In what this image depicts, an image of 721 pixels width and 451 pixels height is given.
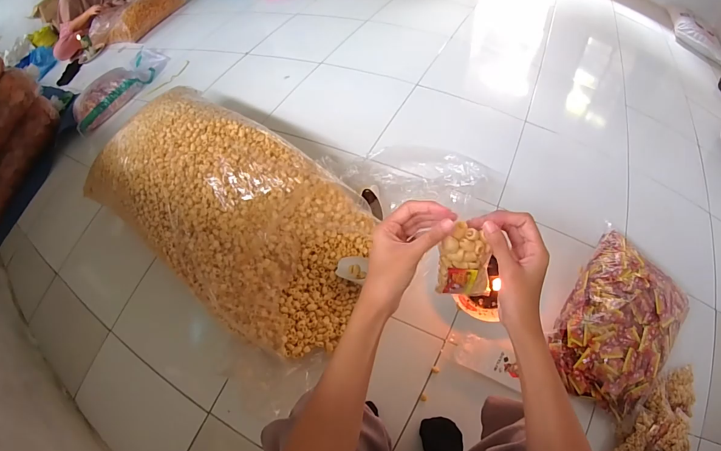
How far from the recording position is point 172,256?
741 mm

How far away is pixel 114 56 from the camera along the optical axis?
172.6cm

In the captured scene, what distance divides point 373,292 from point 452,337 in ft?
1.61

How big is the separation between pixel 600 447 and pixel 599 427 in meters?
0.06

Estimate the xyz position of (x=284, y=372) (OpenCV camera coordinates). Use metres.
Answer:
(-0.149, 0.284, 0.678)

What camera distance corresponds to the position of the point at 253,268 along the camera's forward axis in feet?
2.51

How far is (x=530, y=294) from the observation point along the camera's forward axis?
32.3cm

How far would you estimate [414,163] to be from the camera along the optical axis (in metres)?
1.03

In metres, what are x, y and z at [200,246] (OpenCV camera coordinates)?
(-0.343, 0.041, 0.745)

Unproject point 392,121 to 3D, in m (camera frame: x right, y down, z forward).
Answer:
(0.098, -0.328, 1.146)

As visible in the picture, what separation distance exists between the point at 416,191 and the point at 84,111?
4.923 ft

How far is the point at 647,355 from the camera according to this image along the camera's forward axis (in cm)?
61.4

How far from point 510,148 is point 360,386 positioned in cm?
100.1

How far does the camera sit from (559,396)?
0.29 metres

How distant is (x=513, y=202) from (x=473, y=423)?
0.56 metres

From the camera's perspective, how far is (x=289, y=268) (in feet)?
2.60

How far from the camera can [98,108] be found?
4.253 feet

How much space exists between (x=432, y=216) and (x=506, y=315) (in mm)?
120
